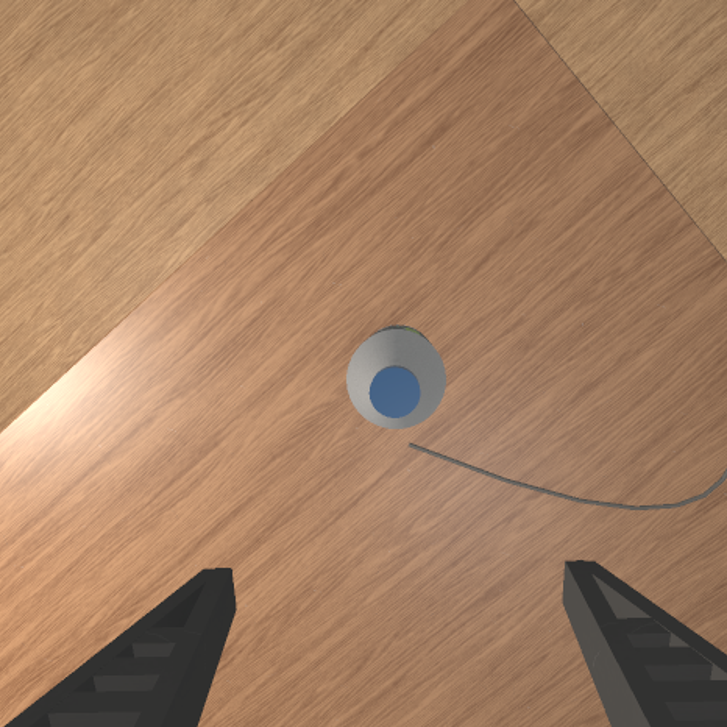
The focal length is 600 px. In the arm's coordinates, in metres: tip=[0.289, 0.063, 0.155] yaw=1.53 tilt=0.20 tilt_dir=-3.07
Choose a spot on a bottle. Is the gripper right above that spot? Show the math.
Bottle: at (397, 381)
Where the gripper would land: (402, 392)
Error right in the image ≈ -0.002 m
Error up in the image ≈ 0.007 m
Image right, in the arm's axes = (cos(yaw), sin(yaw)) = (cos(1.53), sin(1.53)) = (0.041, 0.999)
Image up, in the arm's axes = (-sin(yaw), cos(yaw)) = (-0.999, 0.041)
Move = error right * image right + error up * image up = -0.002 * (0.041, 0.999) + 0.007 * (-0.999, 0.041) = (-0.007, -0.002) m
New position = tip + move = (0.289, 0.063) + (-0.007, -0.002) = (0.282, 0.061) m
Distance to move = sqrt((-0.007)^2 + (-0.002)^2) = 0.007 m
Lined up (within 0.02 m)? 0.007 < 0.02, so yes
